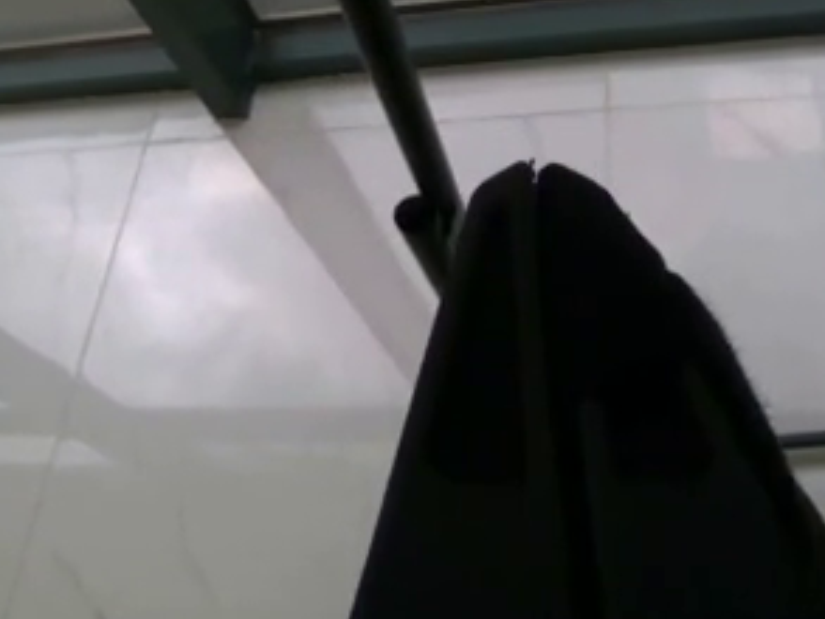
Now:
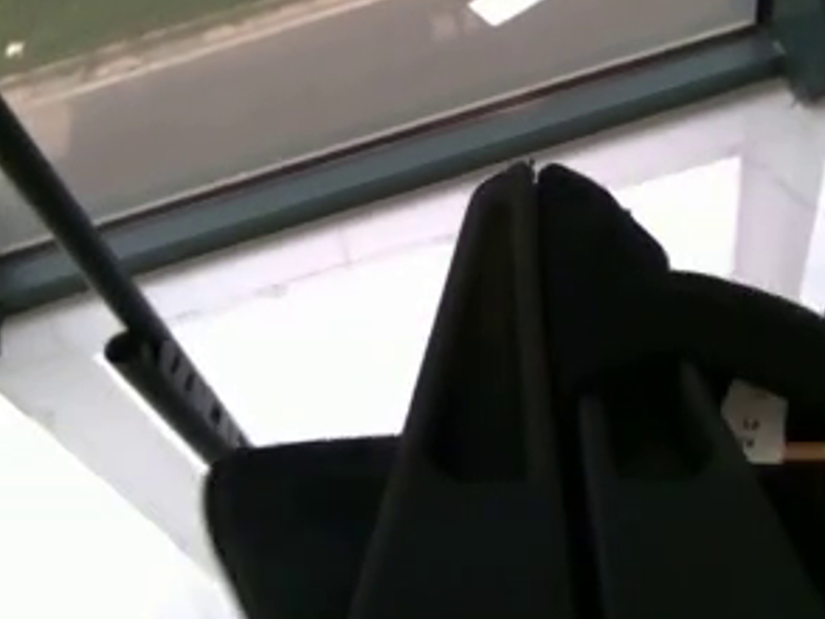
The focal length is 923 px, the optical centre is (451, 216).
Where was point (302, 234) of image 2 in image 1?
[562, 66]
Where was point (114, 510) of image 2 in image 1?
[327, 298]
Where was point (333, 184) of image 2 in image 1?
[608, 19]
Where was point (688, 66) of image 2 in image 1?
out of view
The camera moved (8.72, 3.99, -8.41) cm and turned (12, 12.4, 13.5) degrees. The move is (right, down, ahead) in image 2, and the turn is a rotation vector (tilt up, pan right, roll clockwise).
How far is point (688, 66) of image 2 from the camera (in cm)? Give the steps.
In image 1: out of view, so can't triangulate
Depth ≈ 158.9 cm
